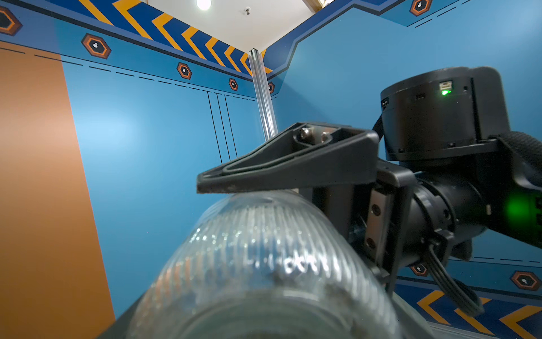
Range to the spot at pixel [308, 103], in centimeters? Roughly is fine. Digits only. 70
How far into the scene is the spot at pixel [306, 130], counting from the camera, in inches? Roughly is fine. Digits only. 5
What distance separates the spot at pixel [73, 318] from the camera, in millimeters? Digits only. 305
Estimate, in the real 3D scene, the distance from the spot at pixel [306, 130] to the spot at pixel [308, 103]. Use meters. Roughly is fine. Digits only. 0.63
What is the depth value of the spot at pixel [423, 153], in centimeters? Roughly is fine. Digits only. 13
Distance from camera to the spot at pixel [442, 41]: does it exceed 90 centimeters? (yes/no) no
